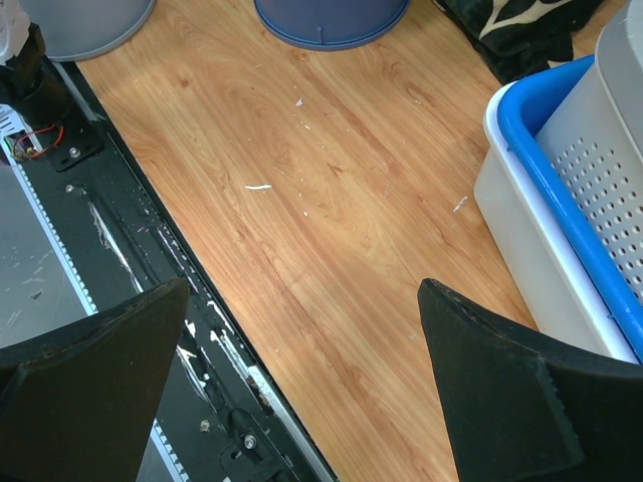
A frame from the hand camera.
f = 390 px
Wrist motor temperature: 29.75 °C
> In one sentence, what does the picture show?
It shows a view past two dark gripper fingers onto a wood-look surface, with plastic containers and a dark cloth around it and a scuffed black frame on the left.
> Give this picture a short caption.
Wood-look surface with plastic containers
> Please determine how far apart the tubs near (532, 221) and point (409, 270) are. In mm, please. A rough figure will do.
About 160 mm
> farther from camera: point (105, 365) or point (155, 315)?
Point (155, 315)
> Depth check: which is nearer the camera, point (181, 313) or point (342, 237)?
Point (181, 313)
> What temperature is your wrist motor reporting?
29.75 °C
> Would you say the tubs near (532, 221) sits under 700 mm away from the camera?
Yes
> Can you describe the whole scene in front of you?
My two dark gripper fingers reach in from the bottom corners over a wood-look surface with a few small white scraps on it. Stacked white and blue plastic baskets stand on the right, with a dark patterned cloth near the top right and the bases of a grey and a dark blue container along the top. On the left is a worn black rail or frame with a small mechanism and some thin wires.
